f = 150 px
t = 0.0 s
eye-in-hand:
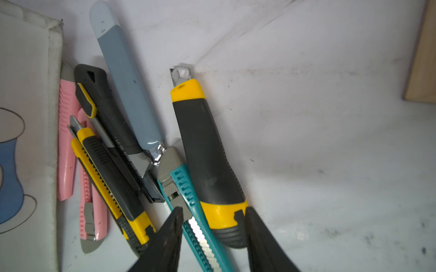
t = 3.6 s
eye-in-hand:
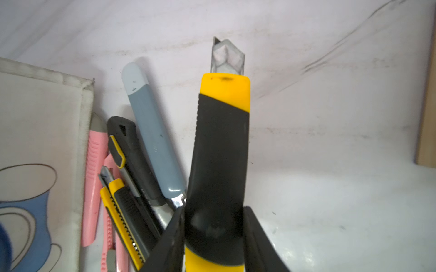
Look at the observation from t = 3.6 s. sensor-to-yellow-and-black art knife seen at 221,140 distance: 3.5 inches.
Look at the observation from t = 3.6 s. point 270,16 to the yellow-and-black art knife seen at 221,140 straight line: 5.2 inches.
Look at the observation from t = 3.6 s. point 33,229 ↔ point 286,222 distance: 10.1 inches.
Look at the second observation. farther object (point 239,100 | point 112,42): Point 112,42.
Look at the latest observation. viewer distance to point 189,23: 6.6 inches.
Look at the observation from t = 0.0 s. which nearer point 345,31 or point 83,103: Point 345,31.
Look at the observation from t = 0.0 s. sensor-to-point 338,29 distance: 4.5 inches.
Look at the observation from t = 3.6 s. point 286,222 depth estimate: 5.5 inches.
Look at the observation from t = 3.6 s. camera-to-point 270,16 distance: 5.8 inches.
